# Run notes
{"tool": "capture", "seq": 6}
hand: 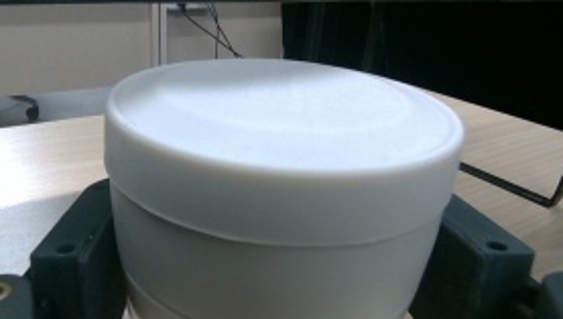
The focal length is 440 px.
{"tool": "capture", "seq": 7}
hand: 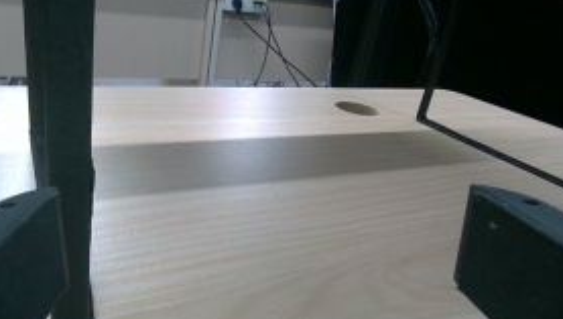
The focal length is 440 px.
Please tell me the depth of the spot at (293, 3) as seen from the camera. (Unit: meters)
Estimated at 1.787 m.
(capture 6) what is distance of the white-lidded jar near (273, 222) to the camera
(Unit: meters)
The camera is 0.054 m from the white-lidded jar near (273, 222).
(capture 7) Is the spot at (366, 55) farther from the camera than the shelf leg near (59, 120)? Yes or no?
Yes
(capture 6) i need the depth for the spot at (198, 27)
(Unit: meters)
About 1.680 m.
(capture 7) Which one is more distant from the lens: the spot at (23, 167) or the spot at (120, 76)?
the spot at (120, 76)
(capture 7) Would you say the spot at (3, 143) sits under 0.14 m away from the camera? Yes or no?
No
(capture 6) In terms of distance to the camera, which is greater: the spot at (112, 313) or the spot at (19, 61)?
The spot at (19, 61) is the more distant one.
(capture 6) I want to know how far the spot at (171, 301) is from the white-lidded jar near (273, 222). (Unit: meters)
Around 0.022 m.
